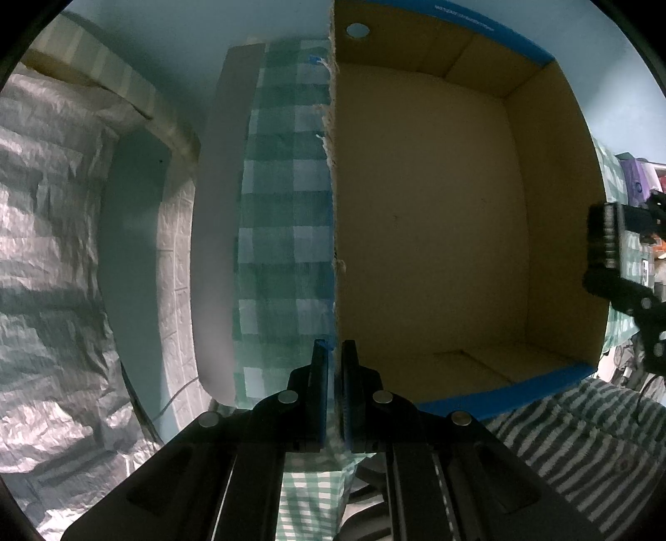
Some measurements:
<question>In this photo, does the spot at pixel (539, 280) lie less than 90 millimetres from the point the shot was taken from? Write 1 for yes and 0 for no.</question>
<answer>0</answer>
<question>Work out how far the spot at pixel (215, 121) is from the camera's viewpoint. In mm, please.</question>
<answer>~189 millimetres</answer>
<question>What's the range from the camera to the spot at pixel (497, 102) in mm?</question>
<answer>~179 millimetres</answer>
